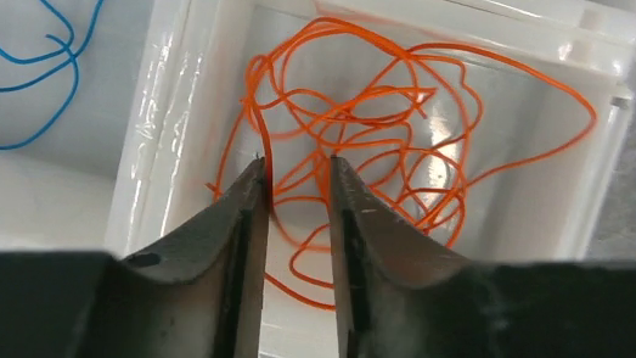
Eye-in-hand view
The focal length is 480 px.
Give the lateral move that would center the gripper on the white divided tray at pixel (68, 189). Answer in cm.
left: 10.2
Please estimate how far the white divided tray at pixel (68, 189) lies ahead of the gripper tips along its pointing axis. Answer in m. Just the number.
0.028
